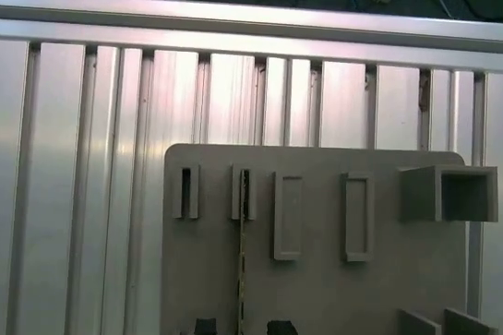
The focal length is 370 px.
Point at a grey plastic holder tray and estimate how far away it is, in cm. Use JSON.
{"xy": [356, 257], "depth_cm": 23.5}
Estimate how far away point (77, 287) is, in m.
0.25
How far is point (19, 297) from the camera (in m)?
0.25
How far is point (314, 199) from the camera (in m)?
0.24
